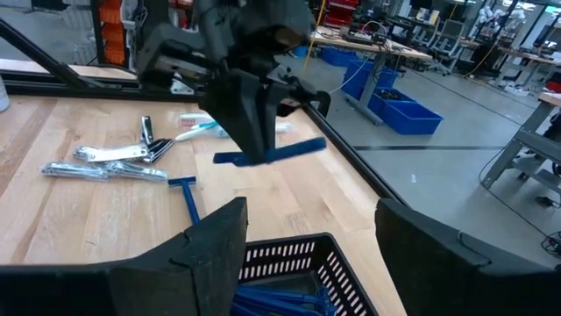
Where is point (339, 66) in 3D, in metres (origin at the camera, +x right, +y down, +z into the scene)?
(0.819, -1.314, 4.010)

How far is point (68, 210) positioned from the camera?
1.120 ft

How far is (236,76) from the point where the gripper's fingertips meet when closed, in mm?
158

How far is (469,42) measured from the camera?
4.854 metres

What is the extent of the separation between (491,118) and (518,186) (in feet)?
6.361

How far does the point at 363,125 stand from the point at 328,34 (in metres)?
0.960

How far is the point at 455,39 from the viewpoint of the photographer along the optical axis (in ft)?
15.599

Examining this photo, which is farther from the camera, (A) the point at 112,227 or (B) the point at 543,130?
(B) the point at 543,130

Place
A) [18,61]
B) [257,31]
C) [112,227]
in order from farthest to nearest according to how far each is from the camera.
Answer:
1. [18,61]
2. [112,227]
3. [257,31]

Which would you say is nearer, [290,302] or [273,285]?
[290,302]

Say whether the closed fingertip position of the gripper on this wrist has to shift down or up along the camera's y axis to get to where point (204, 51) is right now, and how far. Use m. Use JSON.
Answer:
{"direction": "up", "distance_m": 0.101}

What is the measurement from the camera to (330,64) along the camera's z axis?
13.812ft

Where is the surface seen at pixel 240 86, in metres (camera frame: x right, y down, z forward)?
(-0.035, -0.061, 0.237)

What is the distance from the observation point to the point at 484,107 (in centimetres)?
437.2

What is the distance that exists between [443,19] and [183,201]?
19.014 feet

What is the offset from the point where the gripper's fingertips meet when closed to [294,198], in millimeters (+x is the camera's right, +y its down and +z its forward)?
(10, 44, 339)

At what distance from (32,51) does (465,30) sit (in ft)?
19.442

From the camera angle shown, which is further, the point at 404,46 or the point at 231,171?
the point at 404,46

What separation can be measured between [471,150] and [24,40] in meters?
3.439

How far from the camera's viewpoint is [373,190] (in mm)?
510

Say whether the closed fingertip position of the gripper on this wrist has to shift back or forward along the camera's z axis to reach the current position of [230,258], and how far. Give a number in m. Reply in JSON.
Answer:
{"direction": "back", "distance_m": 0.028}

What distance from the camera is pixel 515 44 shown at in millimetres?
4775

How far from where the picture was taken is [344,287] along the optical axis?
292 millimetres

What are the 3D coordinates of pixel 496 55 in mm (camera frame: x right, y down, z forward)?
(3840, -1844, 5007)

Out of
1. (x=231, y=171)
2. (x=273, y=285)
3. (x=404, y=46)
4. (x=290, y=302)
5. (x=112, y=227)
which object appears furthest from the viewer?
(x=404, y=46)

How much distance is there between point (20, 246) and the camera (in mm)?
293

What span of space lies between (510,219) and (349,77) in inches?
85.97
